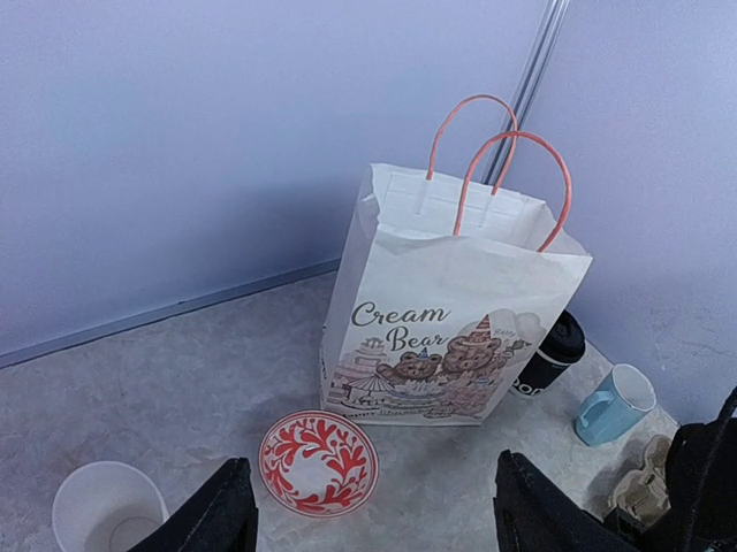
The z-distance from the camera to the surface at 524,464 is 3.3 inches.
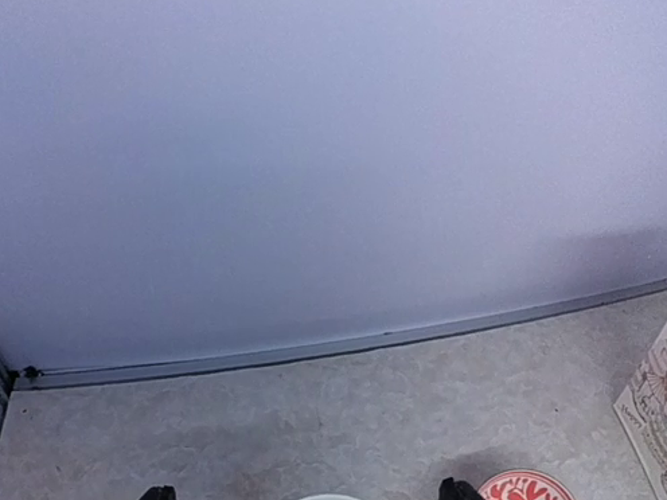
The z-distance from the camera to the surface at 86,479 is 16.3 inches.
